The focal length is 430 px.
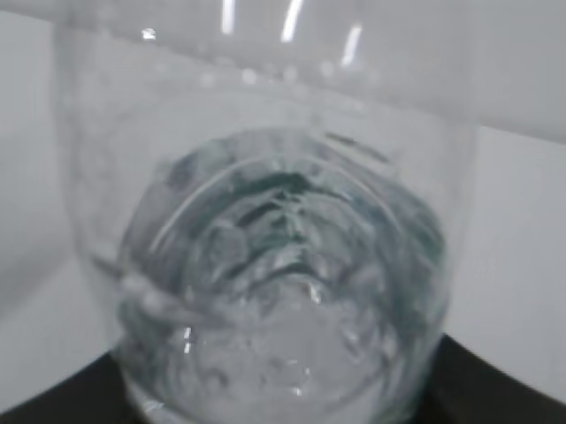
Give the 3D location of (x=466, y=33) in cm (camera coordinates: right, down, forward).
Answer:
(15.6, -14.0, 37.6)

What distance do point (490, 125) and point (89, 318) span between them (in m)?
0.382

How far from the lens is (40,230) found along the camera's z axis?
0.293 meters

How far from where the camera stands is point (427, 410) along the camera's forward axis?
0.211 ft

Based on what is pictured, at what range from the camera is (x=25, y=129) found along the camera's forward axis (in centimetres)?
37.7

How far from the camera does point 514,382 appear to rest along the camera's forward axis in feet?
0.223

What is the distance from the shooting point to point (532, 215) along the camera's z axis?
0.333 m

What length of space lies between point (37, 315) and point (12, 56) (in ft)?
1.160

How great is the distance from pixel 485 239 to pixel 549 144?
0.162m

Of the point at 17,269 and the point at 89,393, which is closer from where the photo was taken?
the point at 89,393

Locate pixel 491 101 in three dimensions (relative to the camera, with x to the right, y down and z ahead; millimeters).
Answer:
(192, -88, 407)

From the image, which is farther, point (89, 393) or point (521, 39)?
point (521, 39)

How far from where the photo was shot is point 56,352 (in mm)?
228

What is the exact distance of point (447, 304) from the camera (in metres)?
0.265

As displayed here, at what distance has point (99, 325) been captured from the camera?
9.61 inches

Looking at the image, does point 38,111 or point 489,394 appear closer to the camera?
point 489,394

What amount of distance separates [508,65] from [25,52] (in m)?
0.494
